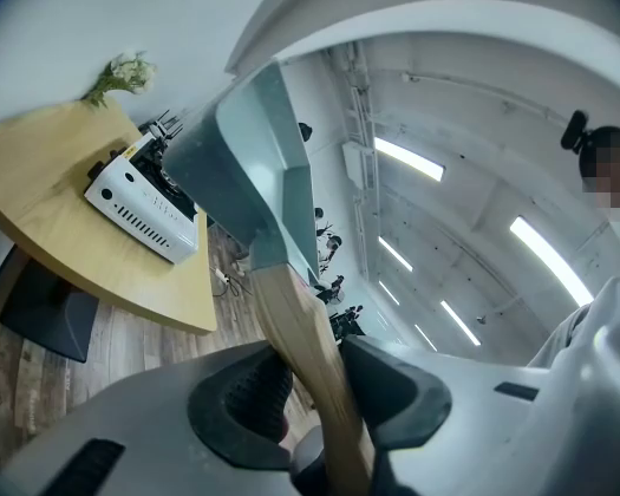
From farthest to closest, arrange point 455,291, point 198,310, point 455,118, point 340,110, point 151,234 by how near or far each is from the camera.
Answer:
point 455,291, point 340,110, point 455,118, point 198,310, point 151,234

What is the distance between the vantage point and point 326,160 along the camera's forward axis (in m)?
3.470

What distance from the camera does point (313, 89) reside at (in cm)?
244.0

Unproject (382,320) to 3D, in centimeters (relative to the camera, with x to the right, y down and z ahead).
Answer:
(231.4, 233.4, 524.2)

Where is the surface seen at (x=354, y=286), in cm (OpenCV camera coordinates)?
(153.3, 131.2, 590.2)

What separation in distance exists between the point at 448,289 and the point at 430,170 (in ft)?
10.990

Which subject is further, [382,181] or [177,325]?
[382,181]

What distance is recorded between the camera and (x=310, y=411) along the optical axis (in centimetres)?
177.7

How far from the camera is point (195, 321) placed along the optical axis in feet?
1.035

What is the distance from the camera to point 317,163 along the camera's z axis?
344.1 centimetres

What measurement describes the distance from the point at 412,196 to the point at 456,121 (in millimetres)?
1812

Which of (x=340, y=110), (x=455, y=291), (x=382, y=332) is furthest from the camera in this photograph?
(x=382, y=332)

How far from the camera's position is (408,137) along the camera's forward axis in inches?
92.49

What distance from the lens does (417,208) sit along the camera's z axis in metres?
3.150

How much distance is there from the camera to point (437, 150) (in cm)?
203.3

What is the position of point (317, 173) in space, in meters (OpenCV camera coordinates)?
(0.145, -1.576, 3.589)

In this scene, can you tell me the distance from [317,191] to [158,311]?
3.926 metres

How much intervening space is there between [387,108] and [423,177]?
1260mm

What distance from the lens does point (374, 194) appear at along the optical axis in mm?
3626

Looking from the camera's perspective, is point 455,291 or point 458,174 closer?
point 458,174

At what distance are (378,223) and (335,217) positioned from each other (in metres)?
1.146

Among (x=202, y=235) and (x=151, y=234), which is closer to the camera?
(x=151, y=234)

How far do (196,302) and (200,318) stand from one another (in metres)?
0.039
